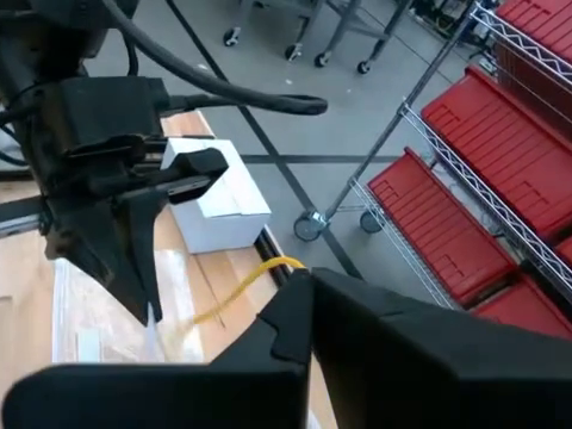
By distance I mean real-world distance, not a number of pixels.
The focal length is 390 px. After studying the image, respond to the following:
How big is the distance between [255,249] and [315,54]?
128.11 inches

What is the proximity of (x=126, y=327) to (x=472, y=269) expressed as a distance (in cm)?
110.6

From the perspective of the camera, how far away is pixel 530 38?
3.282ft

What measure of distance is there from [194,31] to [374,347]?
3207 mm

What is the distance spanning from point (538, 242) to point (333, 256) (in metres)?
0.870

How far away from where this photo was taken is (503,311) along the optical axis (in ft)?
3.712

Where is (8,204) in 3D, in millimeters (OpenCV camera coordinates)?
(-154, -6, 207)

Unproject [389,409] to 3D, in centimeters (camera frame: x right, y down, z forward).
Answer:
(1.6, 3.0, 6.1)

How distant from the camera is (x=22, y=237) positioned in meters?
0.443

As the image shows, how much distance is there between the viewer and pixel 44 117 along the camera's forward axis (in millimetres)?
205

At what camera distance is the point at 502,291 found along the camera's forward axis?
1.187 metres

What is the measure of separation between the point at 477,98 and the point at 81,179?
1.265m

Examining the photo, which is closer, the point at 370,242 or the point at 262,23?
the point at 370,242

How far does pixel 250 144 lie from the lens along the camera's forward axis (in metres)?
2.123

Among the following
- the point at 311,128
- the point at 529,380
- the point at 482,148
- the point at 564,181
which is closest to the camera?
the point at 529,380

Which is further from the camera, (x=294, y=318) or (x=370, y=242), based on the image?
(x=370, y=242)

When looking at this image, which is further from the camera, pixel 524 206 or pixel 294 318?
pixel 524 206

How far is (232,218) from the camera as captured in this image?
0.512 metres

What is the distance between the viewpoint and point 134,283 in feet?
0.743

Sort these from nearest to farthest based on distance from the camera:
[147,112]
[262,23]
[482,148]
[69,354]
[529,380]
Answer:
[529,380]
[147,112]
[69,354]
[482,148]
[262,23]

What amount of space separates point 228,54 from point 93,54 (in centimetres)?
281.6

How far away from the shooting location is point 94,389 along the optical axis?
3.4 cm

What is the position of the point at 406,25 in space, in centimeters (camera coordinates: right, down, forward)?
(149.7, -235.0, 485.3)
